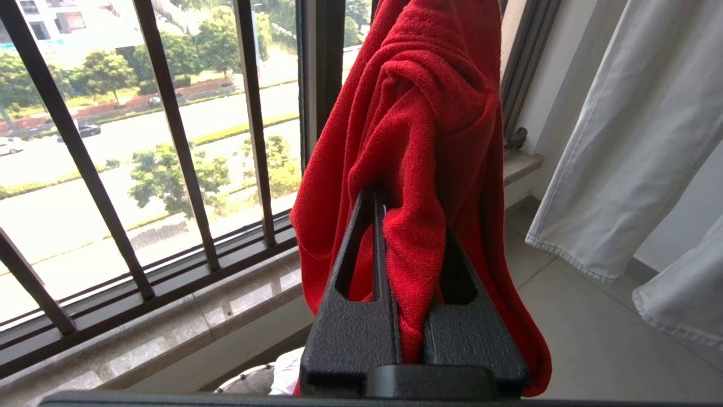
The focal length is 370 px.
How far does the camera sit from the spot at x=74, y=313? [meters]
0.636 meters.

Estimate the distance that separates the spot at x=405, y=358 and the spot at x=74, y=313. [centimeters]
76.9 centimeters.

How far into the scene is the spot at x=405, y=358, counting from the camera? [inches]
3.4 inches.

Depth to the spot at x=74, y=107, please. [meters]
0.498 meters.

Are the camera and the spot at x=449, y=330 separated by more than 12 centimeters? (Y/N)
N.

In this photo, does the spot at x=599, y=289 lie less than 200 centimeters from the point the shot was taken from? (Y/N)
Y.

